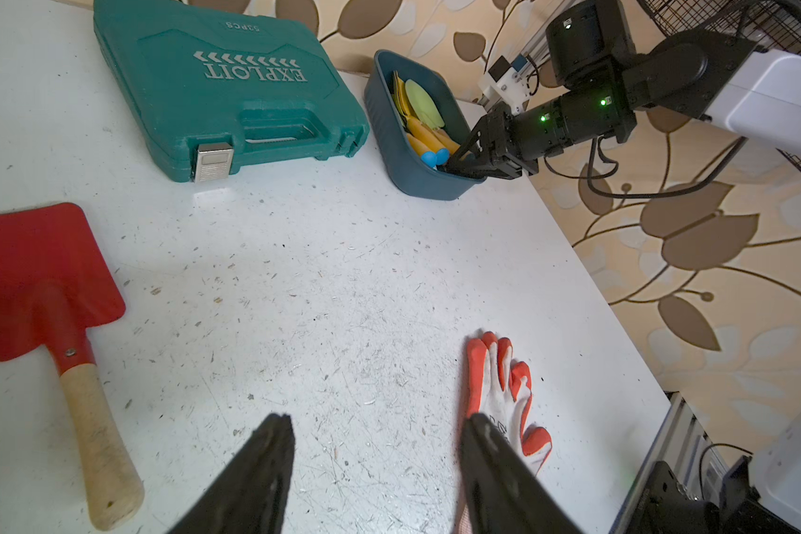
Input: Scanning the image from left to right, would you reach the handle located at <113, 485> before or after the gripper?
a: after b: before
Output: b
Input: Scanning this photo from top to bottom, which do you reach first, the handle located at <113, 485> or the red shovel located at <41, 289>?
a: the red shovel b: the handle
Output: a
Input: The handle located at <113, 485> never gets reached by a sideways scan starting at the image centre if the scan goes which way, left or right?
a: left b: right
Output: b
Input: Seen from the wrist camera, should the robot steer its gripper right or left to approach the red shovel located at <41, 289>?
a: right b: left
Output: b
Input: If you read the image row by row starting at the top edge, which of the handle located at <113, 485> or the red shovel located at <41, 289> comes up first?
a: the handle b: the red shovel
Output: b
